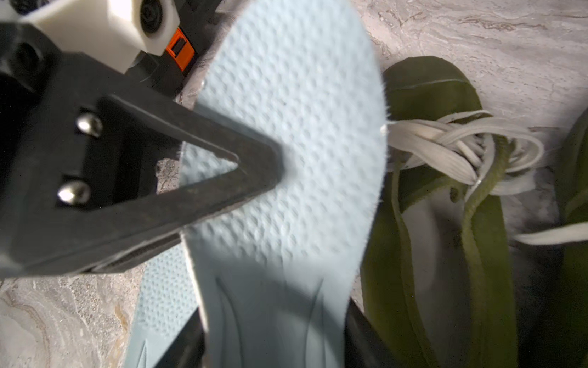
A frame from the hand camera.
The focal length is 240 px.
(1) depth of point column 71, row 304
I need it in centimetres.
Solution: Approximately 25.3 centimetres.
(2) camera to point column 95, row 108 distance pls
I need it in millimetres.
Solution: Approximately 71 millimetres.
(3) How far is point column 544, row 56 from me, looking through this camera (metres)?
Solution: Approximately 0.241 metres.
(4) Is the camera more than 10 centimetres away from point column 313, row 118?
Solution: No.
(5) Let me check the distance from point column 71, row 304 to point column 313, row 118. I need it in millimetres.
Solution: Approximately 341 millimetres.
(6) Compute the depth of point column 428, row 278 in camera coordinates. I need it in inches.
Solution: Approximately 7.7 inches.
